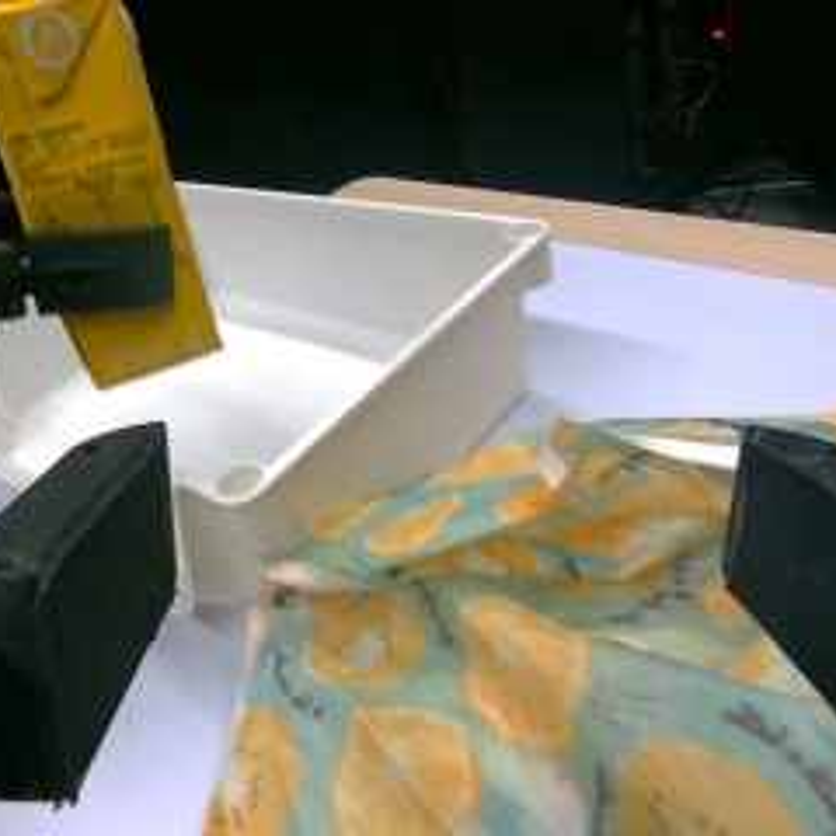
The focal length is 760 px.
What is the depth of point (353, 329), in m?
0.441
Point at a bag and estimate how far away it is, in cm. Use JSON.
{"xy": [517, 590], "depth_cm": 24.4}
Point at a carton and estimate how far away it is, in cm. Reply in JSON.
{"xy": [78, 172], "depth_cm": 20.7}
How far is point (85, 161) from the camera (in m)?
0.207
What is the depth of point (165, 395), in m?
0.445
